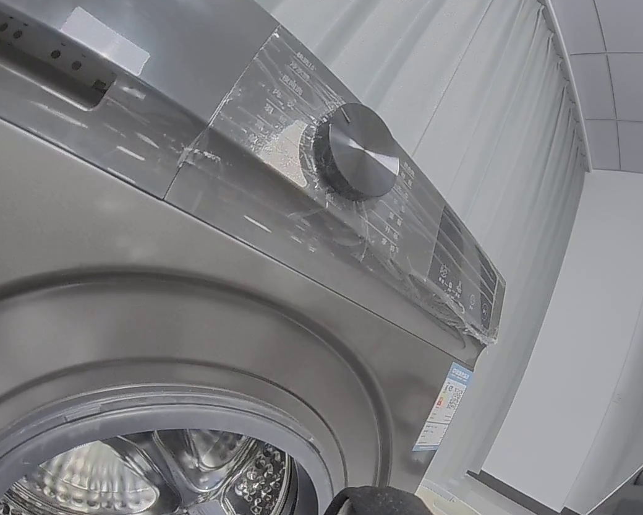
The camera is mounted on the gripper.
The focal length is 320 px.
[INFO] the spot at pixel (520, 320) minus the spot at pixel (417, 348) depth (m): 1.52
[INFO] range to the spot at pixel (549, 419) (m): 1.73
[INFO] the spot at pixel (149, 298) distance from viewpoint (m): 0.16
